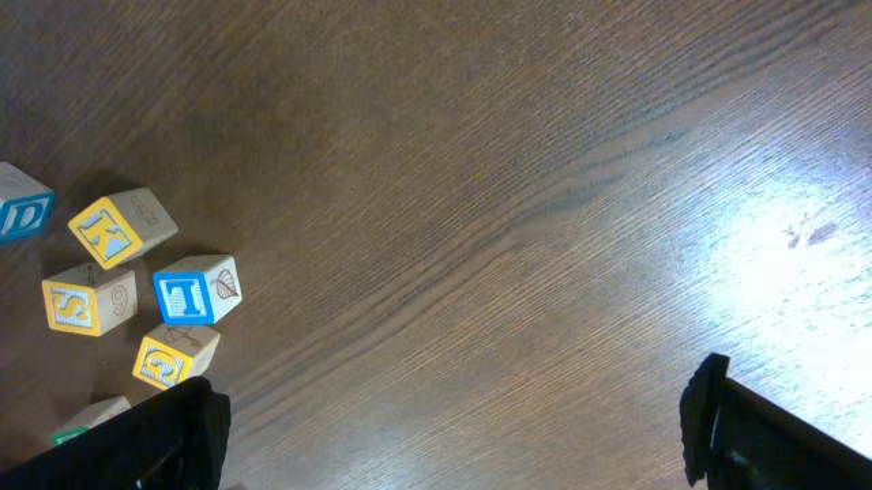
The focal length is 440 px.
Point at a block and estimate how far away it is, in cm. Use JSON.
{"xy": [123, 225], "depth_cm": 22.5}
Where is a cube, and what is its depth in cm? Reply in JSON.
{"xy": [198, 290], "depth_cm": 23.2}
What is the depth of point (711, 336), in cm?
25.0
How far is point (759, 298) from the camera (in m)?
0.242
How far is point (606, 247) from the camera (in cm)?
24.0
